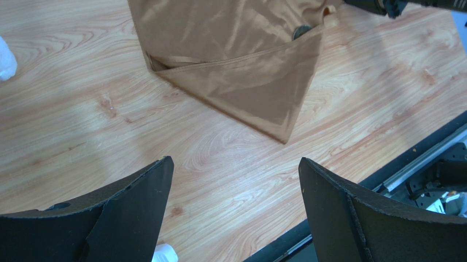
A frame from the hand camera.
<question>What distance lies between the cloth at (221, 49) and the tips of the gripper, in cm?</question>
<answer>Right now, the cloth at (221, 49) is 26.8 cm from the gripper tips.</answer>
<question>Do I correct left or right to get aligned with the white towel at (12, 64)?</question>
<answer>To reach the white towel, the hand has to go left.</answer>
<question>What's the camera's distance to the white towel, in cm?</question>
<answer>Seen from the camera, the white towel lies at a depth of 27.3 cm.</answer>
